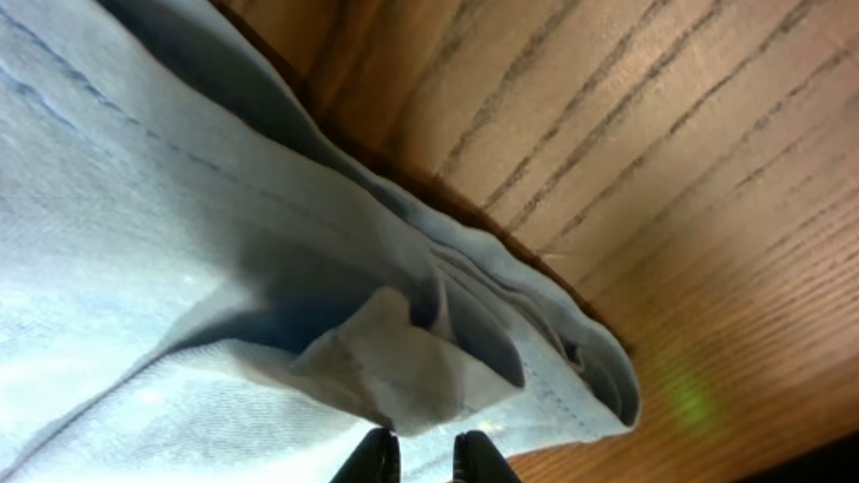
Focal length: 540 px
**Question:** The corner fabric at x=189, y=303, relative to the gripper: left side or right side?
**Answer:** Left

**Question:** Estimate the camera's range to the corner fabric at x=189, y=303. No need to be exact.
**Answer:** 0.11 m

**Question:** To have my jaws aim straight at the corner fabric at x=189, y=303, which way in my camera view: up or down?
**Answer:** Up

